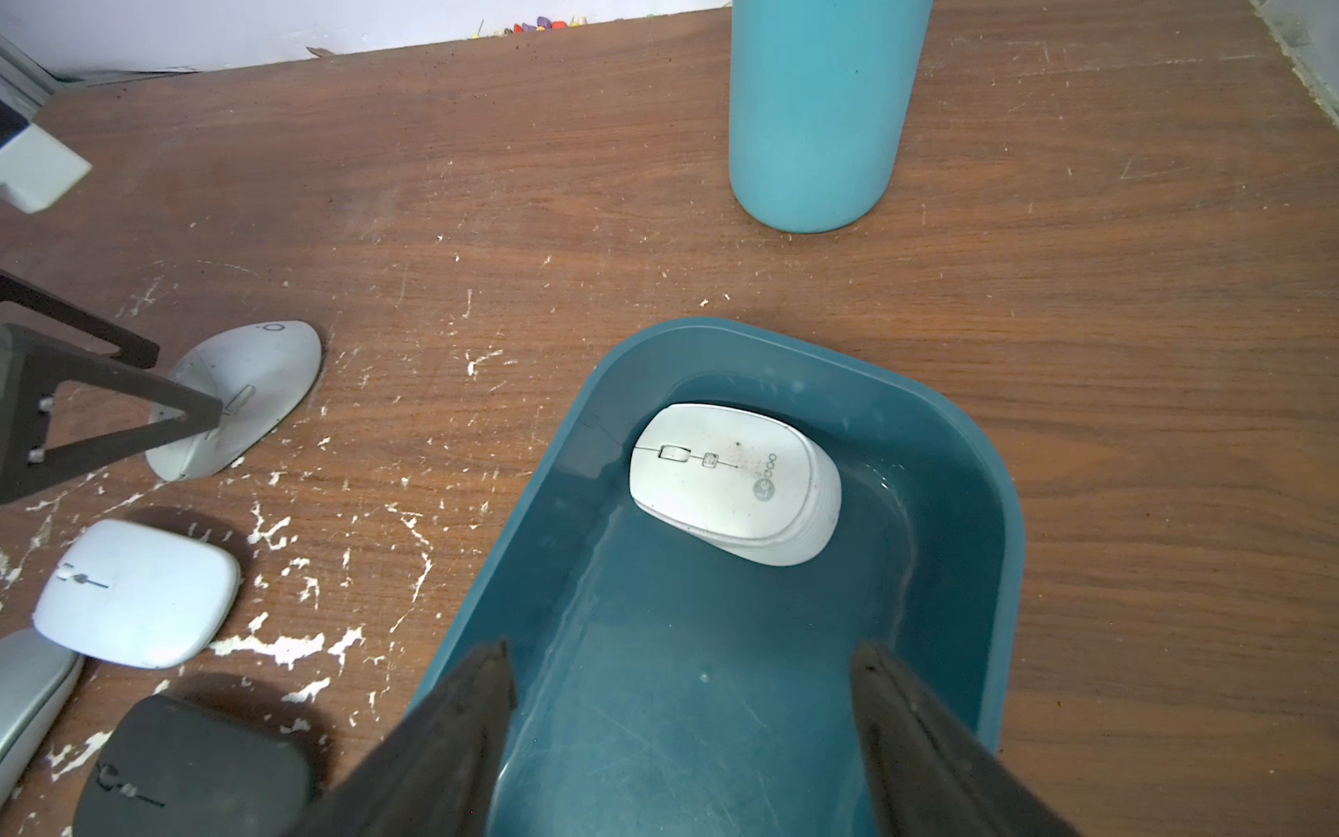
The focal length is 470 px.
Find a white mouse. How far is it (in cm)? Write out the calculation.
Location: (727, 475)
Edges: (641, 434), (835, 524)
Span in pixels = sqrt((835 - 641)^2 + (524 - 434)^2) = 214 px
Actual span: about 9.6 cm
Depth = focal length * actual span / span in pixels = 470 * 9.6 / 214 = 21.1 cm
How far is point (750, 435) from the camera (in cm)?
21.0
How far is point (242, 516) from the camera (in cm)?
26.7
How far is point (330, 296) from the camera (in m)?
0.33
